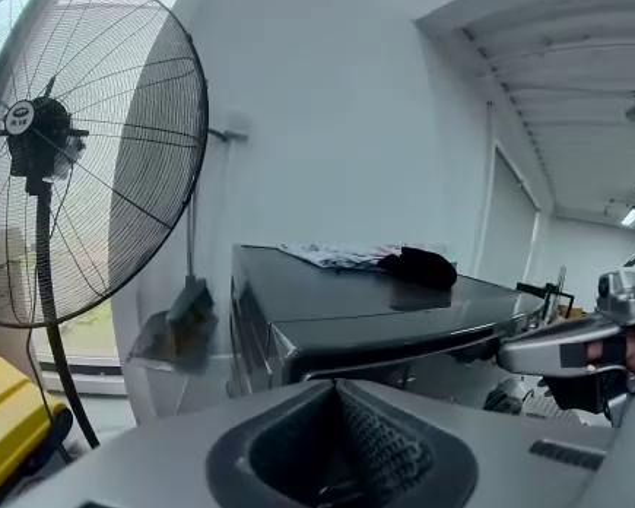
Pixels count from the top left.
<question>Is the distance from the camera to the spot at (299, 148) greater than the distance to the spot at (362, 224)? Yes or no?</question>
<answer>no</answer>
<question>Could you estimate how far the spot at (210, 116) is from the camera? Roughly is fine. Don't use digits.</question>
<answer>sixty-eight centimetres</answer>
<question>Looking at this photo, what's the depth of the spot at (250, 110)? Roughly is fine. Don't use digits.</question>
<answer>seventy-four centimetres</answer>
